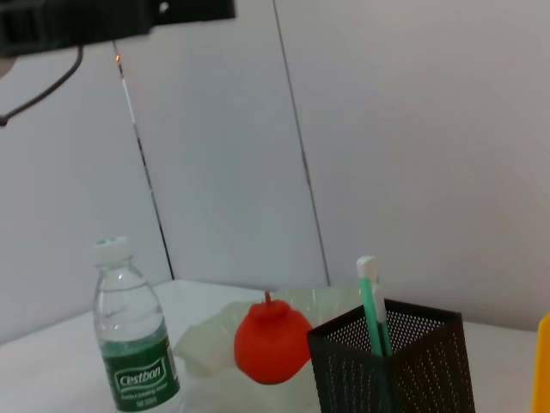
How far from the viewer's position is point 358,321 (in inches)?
14.62

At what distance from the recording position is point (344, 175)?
67.5 cm

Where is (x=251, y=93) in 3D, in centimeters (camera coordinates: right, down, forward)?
(-4.3, -16.6, 75.6)

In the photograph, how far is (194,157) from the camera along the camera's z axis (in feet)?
2.931

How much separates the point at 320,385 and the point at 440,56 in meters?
0.367

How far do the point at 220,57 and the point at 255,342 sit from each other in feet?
1.485

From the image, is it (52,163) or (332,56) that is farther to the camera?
(52,163)

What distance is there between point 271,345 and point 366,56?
0.343 meters

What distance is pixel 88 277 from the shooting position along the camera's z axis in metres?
0.935

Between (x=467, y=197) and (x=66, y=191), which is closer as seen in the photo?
(x=467, y=197)

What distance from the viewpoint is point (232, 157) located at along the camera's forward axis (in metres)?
0.823

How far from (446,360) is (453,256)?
29.3 cm

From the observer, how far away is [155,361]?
462mm

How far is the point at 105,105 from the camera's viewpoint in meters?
0.961

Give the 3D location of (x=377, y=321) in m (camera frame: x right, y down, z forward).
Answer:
(0.069, 0.081, 0.373)

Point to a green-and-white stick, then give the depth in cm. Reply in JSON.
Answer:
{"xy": [371, 297], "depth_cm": 37.0}

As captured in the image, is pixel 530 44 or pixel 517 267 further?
pixel 517 267

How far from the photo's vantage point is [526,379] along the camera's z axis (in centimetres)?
43.8
